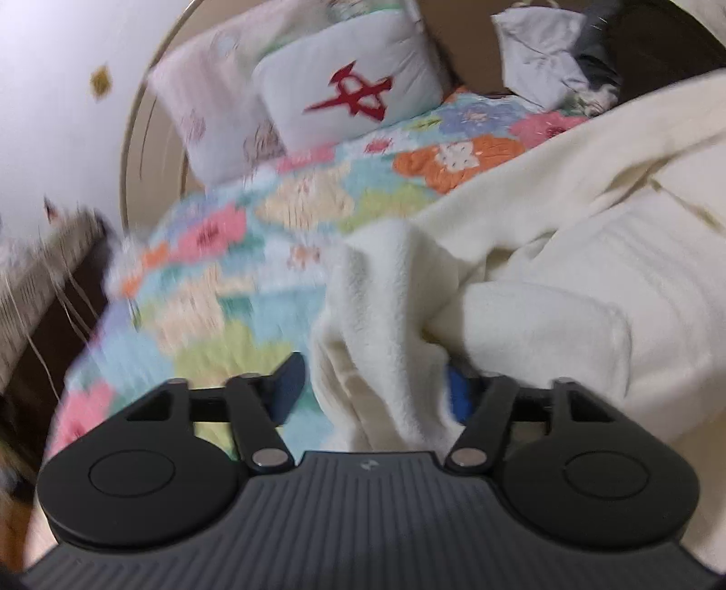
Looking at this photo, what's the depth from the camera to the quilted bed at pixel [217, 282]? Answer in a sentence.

The quilted bed at pixel [217, 282] is at a depth of 0.389 m.

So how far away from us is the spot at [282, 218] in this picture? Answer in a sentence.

The depth of the spot at [282, 218] is 0.462 m.

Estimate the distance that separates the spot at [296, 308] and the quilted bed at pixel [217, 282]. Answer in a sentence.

A straight line from the spot at [296, 308] to the quilted bed at pixel [217, 282] would be 0.147 m long.

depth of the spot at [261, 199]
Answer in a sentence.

Seen from the camera, the spot at [261, 199] lies at a depth of 0.529 m.

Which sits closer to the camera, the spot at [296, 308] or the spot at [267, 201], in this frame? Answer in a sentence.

When the spot at [296, 308] and the spot at [267, 201] are compared by distance to the camera, the closer is the spot at [296, 308].

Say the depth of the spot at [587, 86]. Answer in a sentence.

From where the picture was taken, the spot at [587, 86] is about 0.395 m away.

